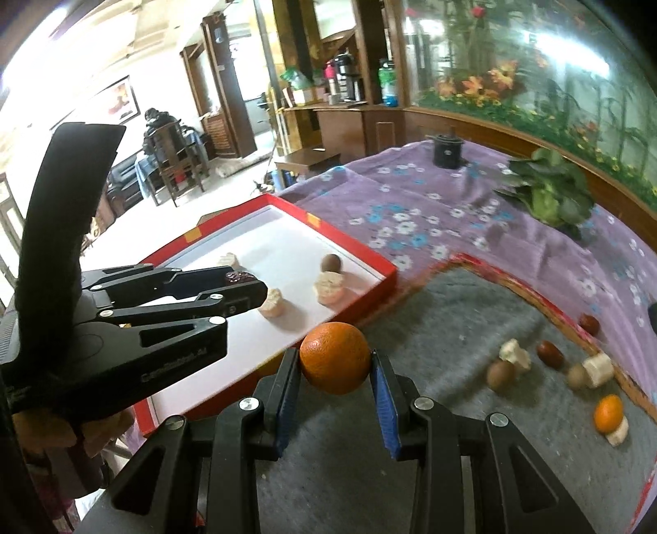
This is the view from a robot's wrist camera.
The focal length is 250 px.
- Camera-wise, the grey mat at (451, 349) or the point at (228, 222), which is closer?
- That would be the grey mat at (451, 349).
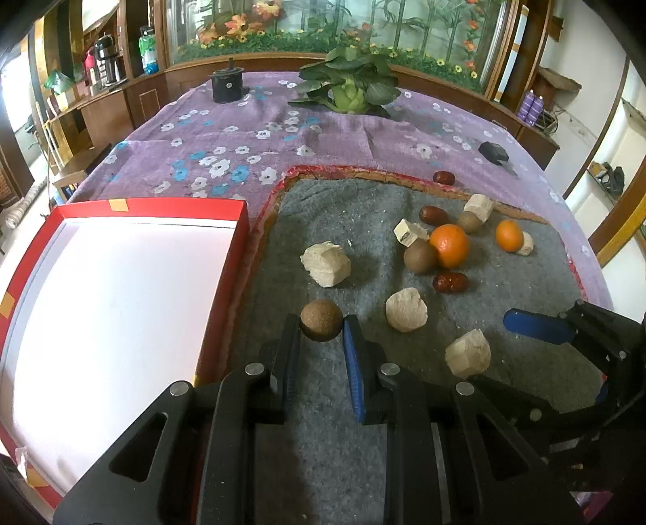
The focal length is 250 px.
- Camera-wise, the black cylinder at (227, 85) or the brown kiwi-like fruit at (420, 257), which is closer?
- That would be the brown kiwi-like fruit.
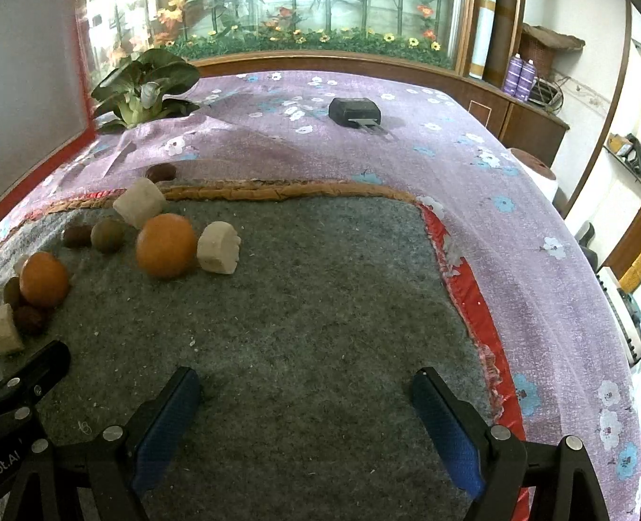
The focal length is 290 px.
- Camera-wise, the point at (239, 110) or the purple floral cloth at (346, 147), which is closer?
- That would be the purple floral cloth at (346, 147).
